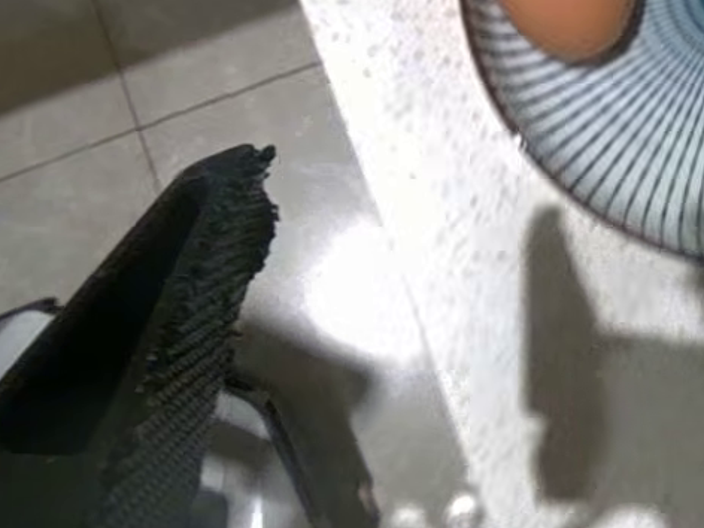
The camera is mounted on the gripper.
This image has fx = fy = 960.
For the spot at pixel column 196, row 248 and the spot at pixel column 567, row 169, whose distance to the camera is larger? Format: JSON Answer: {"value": "spot at pixel column 567, row 169"}
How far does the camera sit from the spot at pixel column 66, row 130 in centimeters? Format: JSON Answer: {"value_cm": 122.1}
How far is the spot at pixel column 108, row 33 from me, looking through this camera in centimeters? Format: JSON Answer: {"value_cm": 121.5}
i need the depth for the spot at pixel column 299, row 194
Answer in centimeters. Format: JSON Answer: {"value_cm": 117.3}
